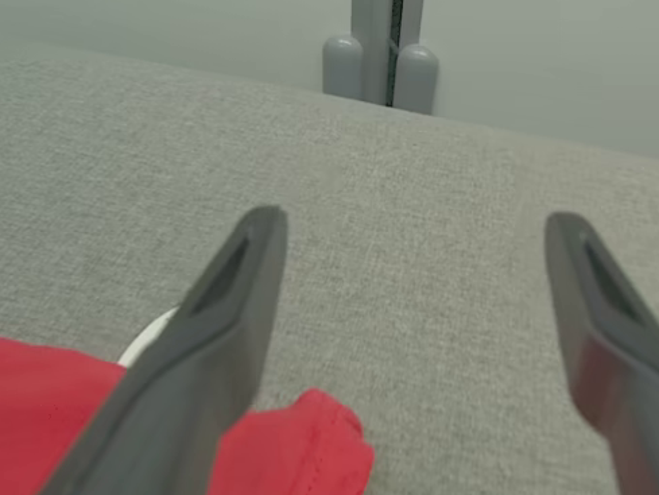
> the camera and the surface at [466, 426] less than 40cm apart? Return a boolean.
true
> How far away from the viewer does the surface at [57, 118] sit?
31.4cm
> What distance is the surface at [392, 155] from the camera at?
30.0cm
